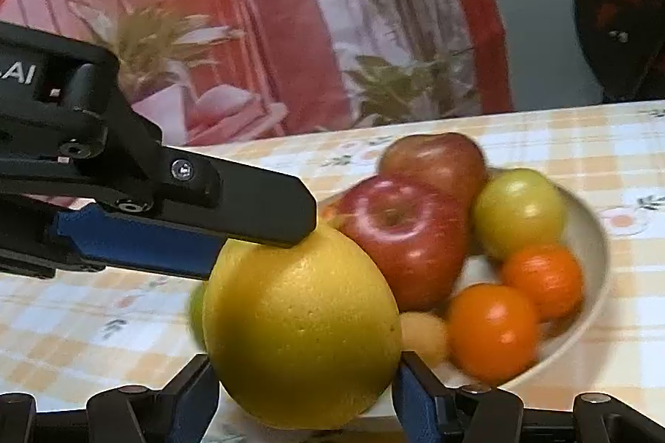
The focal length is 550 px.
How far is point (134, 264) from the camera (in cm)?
16.6
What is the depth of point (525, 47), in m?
1.40
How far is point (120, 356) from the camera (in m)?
0.31
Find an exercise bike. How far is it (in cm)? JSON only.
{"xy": [652, 33], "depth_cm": 103.3}
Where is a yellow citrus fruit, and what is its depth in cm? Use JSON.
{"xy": [303, 339], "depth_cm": 12.3}
